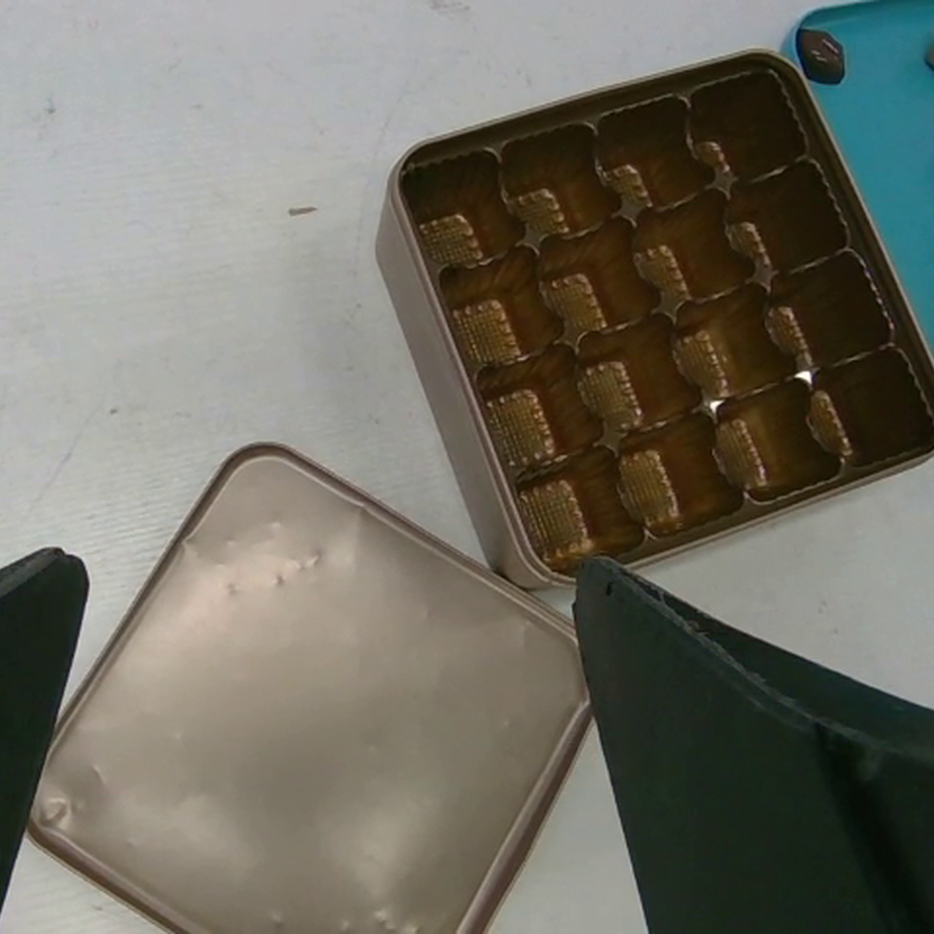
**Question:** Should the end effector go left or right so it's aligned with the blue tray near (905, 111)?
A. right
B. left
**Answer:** A

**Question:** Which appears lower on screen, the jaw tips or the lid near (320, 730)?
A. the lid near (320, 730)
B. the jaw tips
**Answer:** A

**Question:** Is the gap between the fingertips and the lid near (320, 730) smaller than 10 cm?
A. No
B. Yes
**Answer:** A

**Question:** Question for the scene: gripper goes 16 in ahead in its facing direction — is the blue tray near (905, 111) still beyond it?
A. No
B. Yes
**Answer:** A

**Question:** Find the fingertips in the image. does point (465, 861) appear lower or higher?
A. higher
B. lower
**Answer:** B

